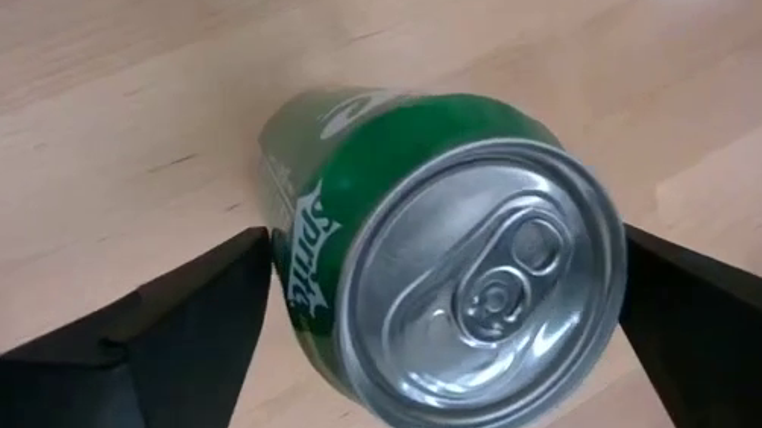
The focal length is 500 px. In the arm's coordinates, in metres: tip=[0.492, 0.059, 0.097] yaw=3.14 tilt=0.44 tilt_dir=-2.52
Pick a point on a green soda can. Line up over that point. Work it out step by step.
Green soda can: pixel (419, 263)
Going straight down, the gripper lands at: (431, 255)
Offset right in the picture ≈ -0.011 m
Offset up in the picture ≈ 0.005 m
Picture right, in the arm's axes = (cos(yaw), sin(yaw)) = (cos(3.14), sin(3.14)) = (-1.000, 0.002)
Picture up, in the arm's axes = (-sin(yaw), cos(yaw)) = (-0.002, -1.000)
Move = offset right · picture right + offset up · picture up = -0.011 · (-1.000, 0.002) + 0.005 · (-0.002, -1.000) = (0.011, -0.005) m
Goal = tip + move = (0.492, 0.059) + (0.011, -0.005) = (0.503, 0.054) m
Length of the move = √(0.011² + (-0.005)²) = 0.012 m
Lined up before moving (within 0.02 m)? 0.012 < 0.02, so yes
